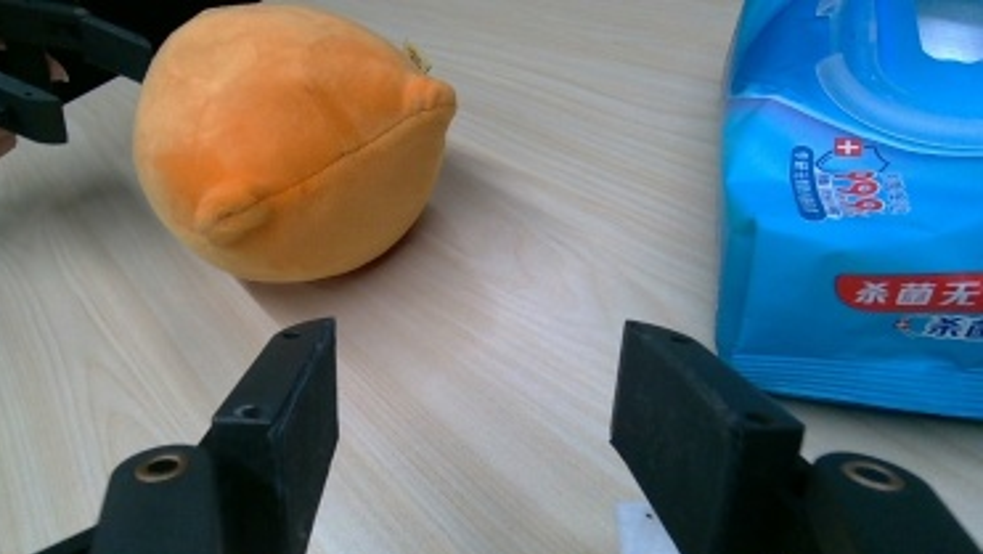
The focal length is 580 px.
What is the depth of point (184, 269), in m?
0.305
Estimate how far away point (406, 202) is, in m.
0.242
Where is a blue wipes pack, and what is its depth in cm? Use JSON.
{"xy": [851, 125], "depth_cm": 16.9}
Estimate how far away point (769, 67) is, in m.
0.196
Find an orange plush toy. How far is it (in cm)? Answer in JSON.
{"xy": [295, 112], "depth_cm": 20.3}
